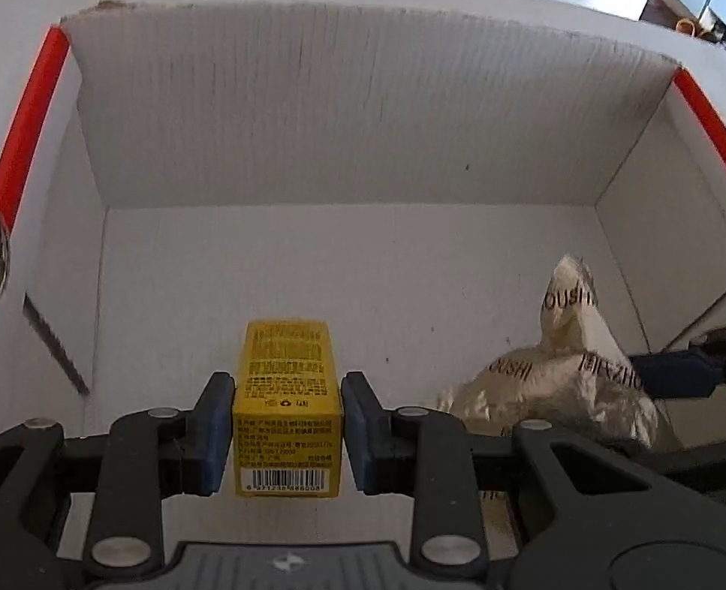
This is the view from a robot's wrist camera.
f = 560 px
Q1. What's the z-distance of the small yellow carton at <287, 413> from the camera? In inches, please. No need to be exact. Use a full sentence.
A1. The small yellow carton at <287, 413> sits 5 inches from the camera.

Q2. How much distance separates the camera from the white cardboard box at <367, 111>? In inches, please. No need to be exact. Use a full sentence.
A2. The camera sees the white cardboard box at <367, 111> at a depth of 9 inches.

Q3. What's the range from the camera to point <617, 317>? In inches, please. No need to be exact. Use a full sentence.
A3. The image puts point <617, 317> at a depth of 11 inches.

